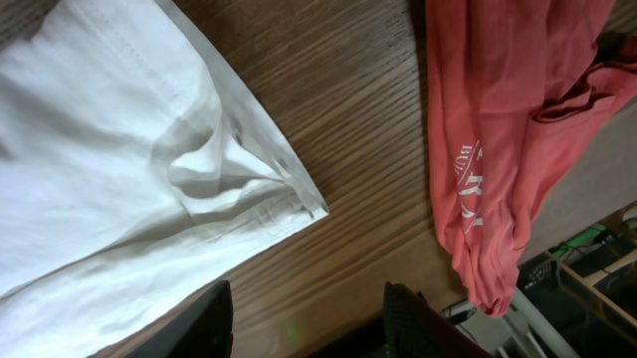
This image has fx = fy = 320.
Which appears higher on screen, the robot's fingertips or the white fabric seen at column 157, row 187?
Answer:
the white fabric seen at column 157, row 187
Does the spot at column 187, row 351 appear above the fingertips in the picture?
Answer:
no
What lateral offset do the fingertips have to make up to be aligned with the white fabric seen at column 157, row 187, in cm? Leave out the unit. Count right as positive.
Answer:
-8.7
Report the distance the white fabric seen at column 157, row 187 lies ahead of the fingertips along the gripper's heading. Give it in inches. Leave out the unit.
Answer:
3.4
